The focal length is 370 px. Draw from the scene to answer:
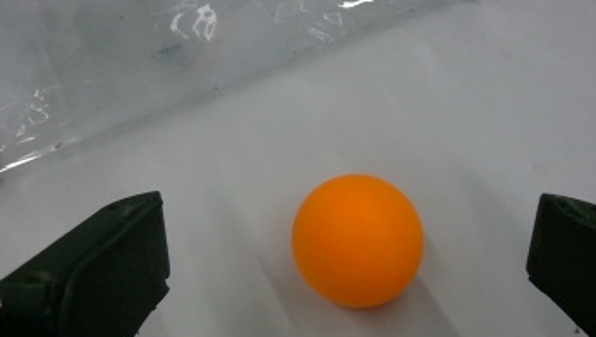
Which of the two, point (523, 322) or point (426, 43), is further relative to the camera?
point (426, 43)

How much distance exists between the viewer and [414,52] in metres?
0.178

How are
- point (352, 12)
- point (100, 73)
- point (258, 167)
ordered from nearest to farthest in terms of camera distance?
point (258, 167) → point (100, 73) → point (352, 12)

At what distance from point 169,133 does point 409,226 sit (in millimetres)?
104

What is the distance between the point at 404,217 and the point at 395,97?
8.0 cm

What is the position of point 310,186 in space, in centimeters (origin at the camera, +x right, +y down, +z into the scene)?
(0.5, 0.7, 14.2)

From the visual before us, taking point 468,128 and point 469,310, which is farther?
point 468,128

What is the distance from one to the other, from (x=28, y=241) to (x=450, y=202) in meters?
0.152

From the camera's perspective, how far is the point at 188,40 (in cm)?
18.1

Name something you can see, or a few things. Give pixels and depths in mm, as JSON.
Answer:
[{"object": "plain orange ball", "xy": [359, 239], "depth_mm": 96}]

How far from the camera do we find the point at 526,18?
0.190 m

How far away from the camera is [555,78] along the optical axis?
17.0 cm

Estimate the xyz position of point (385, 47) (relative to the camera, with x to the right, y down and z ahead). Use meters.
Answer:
(0.042, -0.058, 0.179)

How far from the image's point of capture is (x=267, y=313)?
119 millimetres

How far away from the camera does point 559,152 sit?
15.0cm

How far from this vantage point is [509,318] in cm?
11.7

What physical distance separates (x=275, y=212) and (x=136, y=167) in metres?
0.057

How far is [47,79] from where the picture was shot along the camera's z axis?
6.65 inches
